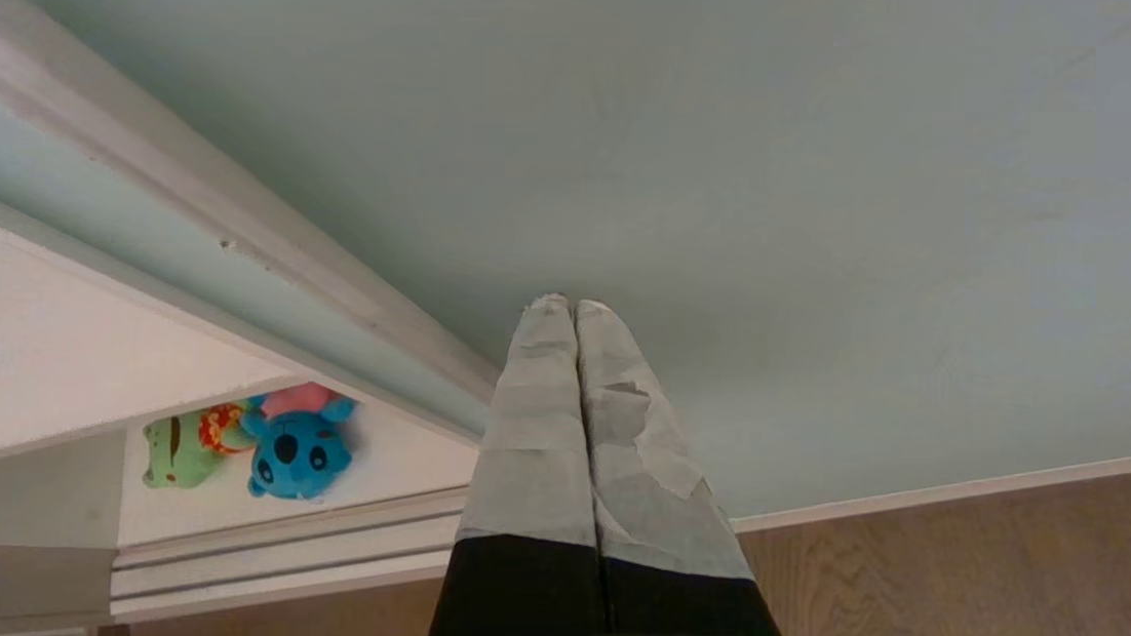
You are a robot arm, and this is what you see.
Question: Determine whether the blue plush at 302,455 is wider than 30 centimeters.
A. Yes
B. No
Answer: B. No

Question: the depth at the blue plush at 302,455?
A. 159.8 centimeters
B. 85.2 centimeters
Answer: B. 85.2 centimeters

